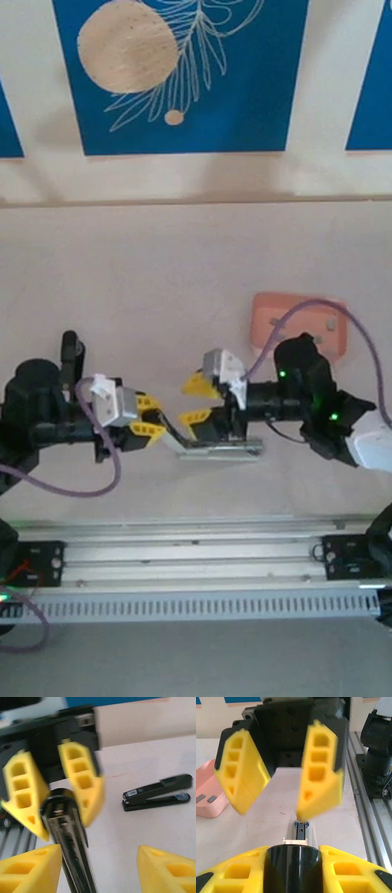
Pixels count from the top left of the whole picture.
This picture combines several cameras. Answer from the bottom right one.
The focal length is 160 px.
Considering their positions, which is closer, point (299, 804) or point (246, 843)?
point (299, 804)

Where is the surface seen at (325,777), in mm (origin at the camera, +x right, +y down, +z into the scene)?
(19, -10, 97)

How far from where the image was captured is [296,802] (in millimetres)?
372

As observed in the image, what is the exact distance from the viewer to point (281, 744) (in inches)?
6.09

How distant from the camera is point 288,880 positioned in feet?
0.212

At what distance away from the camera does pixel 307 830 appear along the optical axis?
0.310 metres

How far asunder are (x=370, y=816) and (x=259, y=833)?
0.228m

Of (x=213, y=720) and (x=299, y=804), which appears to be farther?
(x=213, y=720)

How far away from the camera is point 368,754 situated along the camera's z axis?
1.295ft

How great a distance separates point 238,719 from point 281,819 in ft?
1.866

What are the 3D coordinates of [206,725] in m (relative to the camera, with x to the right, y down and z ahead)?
(-0.410, -0.322, 0.733)

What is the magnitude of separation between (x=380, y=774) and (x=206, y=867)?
41.9 centimetres

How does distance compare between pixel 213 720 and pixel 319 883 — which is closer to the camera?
pixel 319 883

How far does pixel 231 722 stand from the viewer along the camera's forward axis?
709 millimetres

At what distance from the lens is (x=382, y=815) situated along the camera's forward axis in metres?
0.329

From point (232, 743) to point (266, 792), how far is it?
0.282 meters

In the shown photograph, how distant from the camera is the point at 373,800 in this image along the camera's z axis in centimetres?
36.2

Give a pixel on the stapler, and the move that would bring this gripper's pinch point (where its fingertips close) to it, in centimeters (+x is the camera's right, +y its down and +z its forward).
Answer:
(291, 866), offset (-0.1, -0.4, -2.6)
